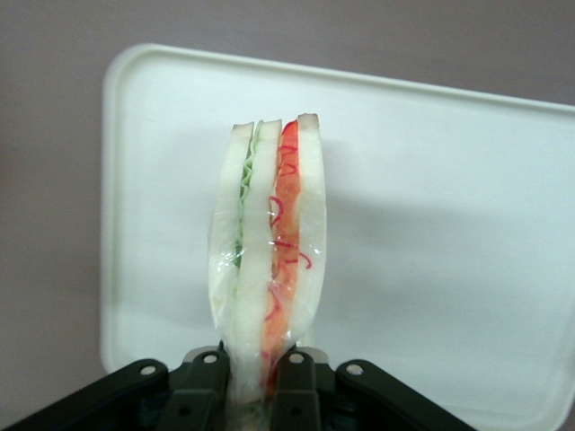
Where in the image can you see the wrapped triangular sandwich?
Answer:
(269, 260)
